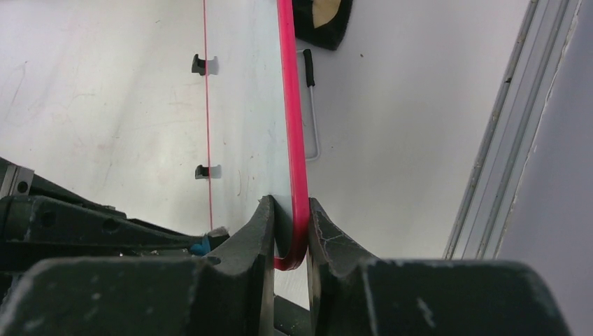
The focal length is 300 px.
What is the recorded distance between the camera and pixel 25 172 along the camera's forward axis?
15.3 centimetres

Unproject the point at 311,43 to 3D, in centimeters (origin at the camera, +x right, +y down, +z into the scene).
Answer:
(2.2, -17.1, 41.0)

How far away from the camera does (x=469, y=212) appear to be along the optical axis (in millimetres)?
341

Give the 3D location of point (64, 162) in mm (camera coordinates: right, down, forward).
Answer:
(-380, -11, 495)

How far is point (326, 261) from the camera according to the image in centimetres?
7.2

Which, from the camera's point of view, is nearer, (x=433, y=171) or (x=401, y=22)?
(x=433, y=171)

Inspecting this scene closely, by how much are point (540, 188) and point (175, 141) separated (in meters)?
0.463

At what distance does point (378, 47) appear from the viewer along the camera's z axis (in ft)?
1.284

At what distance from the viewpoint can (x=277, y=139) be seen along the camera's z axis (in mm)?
137

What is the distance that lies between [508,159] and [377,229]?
0.167 meters

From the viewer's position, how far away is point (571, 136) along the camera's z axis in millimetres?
328

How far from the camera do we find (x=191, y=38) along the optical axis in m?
0.463

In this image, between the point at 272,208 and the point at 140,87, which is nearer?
the point at 272,208

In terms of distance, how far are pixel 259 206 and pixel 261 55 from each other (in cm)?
8.6

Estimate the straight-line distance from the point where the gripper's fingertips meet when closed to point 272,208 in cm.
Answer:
2.5

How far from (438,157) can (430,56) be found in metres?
0.127

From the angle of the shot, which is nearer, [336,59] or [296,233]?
[296,233]

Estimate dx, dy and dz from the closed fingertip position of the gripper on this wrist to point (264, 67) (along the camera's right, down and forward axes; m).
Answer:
(-0.014, -0.070, 0.009)

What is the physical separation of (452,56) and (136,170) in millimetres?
464

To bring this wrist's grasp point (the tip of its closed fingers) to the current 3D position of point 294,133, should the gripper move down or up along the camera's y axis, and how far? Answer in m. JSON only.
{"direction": "up", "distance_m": 0.032}

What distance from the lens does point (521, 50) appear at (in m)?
0.352

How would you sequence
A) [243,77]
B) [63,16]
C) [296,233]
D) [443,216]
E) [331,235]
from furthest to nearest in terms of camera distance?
[63,16]
[443,216]
[243,77]
[296,233]
[331,235]

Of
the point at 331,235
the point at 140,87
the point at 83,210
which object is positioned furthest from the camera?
the point at 140,87

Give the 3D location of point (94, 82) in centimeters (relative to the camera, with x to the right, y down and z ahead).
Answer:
(-33.4, -14.4, 50.0)

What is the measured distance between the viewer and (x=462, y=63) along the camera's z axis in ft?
1.192

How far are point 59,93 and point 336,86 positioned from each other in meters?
0.476

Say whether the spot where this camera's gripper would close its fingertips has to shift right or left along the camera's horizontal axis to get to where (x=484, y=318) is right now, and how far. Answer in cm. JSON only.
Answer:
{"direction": "right", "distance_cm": 2.1}
